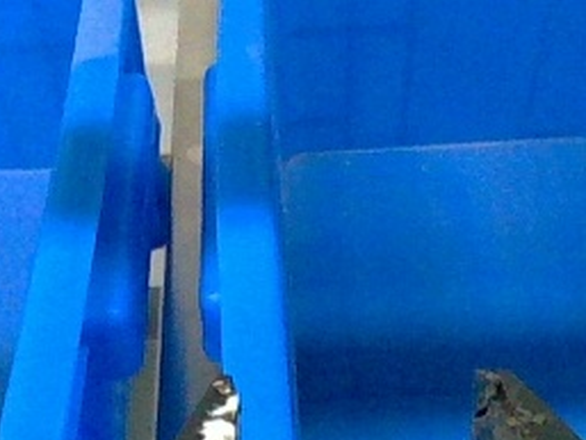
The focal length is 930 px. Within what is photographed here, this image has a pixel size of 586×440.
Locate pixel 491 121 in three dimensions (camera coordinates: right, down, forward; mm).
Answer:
(100, -49, 467)

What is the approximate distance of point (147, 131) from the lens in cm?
31.1

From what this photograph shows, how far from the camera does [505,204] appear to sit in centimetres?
45.3

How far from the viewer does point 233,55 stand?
0.961ft

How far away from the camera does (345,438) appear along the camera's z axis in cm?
37.4

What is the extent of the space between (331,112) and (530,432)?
14.78 inches

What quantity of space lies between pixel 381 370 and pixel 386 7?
16.0 centimetres

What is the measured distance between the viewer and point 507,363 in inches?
15.71

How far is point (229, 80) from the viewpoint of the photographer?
0.284 meters

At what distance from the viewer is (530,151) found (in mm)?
473

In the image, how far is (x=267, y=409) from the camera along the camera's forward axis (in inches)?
7.99

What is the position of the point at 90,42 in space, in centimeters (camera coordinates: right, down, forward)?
(-6.7, -5.8, 30.2)

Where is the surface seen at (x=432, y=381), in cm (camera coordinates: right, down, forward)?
(5.9, 6.9, 39.4)

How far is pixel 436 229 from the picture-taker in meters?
0.443

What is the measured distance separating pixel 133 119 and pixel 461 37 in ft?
0.616
